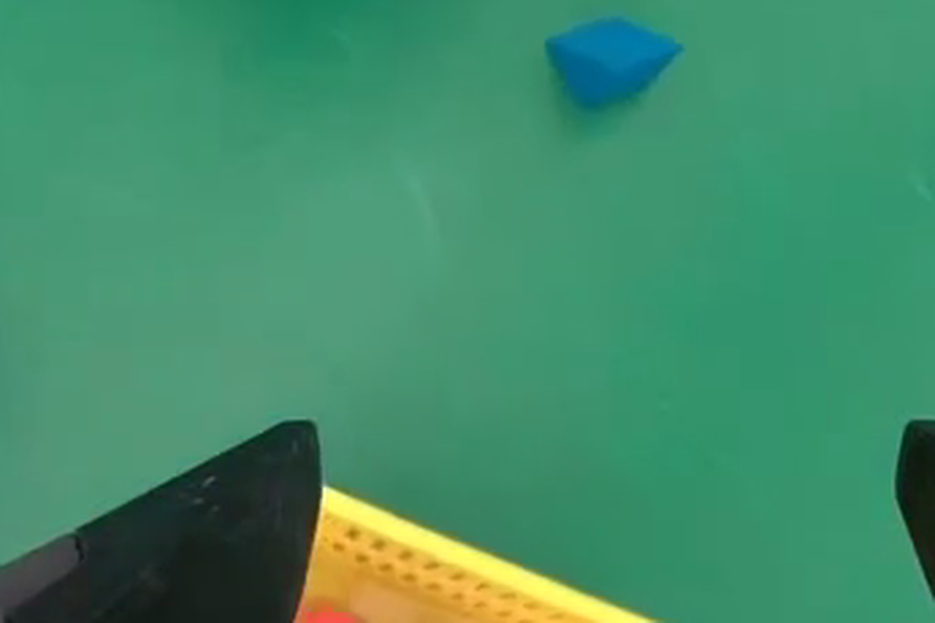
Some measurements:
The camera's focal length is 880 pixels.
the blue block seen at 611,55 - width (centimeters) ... 3.5
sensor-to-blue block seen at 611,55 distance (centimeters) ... 28.6
